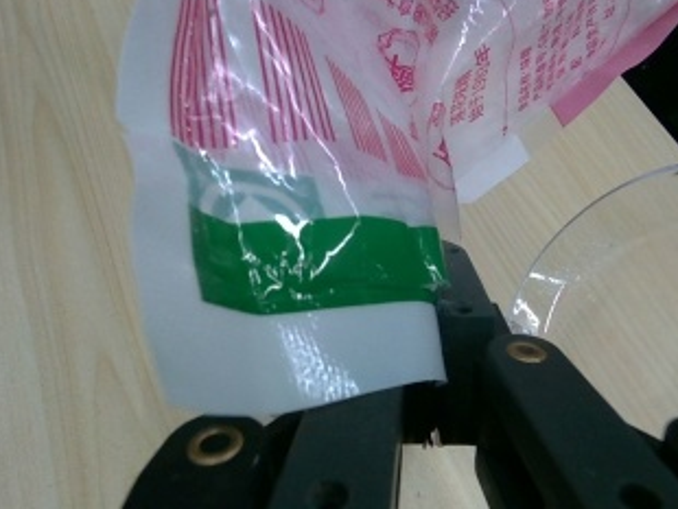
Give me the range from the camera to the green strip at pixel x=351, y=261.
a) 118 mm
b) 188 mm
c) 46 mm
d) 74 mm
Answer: d
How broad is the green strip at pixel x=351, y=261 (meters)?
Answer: 0.014 m.
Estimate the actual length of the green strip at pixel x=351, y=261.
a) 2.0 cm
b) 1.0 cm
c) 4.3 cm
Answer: c
